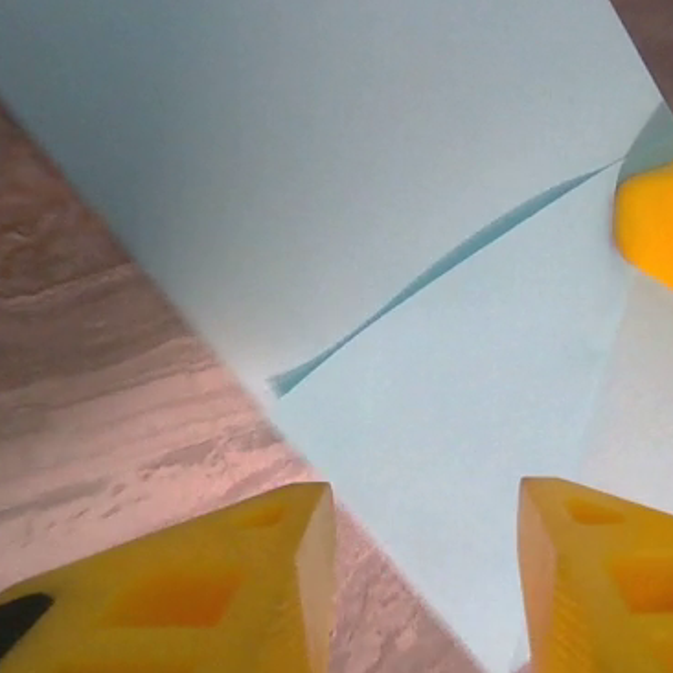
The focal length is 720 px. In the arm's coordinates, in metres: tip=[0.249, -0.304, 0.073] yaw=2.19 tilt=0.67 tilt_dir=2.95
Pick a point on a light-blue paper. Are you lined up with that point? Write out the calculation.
Light-blue paper: pixel (315, 43)
Where the gripper would land if it went straight down: (274, 422)
Offset right in the image ~ 0.008 m
Offset up in the image ~ 0.077 m
Image right, in the arm's axes = (cos(yaw), sin(yaw)) = (cos(2.19), sin(2.19)) = (-0.580, 0.814)
Image up, in the arm's axes = (-sin(yaw), cos(yaw)) = (-0.814, -0.580)
Move = offset right * image right + offset up * image up = 0.008 * (-0.580, 0.814) + 0.077 * (-0.814, -0.580) = (-0.067, -0.038) m
Goal = tip + move = (0.249, -0.304) + (-0.067, -0.038) = (0.182, -0.342) m
Length of the move = sqrt((-0.067)**2 + (-0.038)**2) = 0.077 m
Lined up (within 0.02 m)? 0.077 >= 0.02, so no
